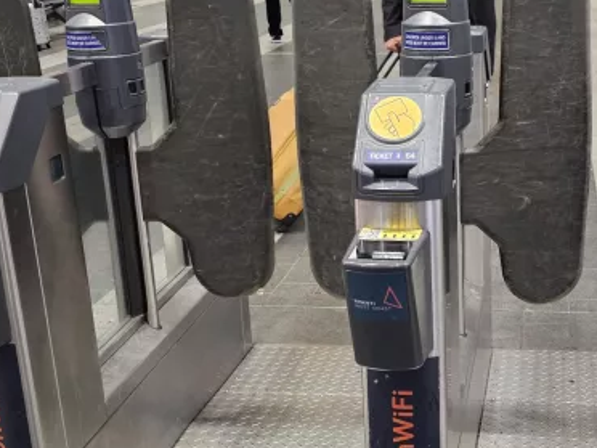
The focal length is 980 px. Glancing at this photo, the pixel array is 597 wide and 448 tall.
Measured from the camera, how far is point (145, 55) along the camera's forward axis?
2827 mm

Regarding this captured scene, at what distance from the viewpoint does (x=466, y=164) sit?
281cm

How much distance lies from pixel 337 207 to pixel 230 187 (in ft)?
1.29

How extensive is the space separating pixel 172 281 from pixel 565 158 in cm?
126

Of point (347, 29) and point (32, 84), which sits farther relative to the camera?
point (347, 29)

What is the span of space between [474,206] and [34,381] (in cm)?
133

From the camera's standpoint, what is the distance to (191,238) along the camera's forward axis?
2.97 meters

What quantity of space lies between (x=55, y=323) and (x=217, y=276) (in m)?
0.89

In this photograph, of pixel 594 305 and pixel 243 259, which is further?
pixel 594 305

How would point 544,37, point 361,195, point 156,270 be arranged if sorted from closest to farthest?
point 361,195 → point 544,37 → point 156,270

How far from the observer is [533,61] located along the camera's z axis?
2.68 meters

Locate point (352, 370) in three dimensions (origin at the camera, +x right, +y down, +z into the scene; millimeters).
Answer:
(183, 487, 3268)

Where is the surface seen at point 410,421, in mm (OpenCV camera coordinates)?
(219, 386, 1896)

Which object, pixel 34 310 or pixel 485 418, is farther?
pixel 485 418

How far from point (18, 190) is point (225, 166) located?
37.1 inches

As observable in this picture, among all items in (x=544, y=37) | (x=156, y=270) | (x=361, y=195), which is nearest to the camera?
(x=361, y=195)

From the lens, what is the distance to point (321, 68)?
3004mm

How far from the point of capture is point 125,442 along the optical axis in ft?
8.34

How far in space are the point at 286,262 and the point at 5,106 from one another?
245 cm

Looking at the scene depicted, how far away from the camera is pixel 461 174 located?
2776 mm

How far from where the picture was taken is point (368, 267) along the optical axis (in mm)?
1687

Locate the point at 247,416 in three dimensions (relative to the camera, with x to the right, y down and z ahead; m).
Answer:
(-0.15, 0.58, 3.00)

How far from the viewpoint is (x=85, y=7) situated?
262cm
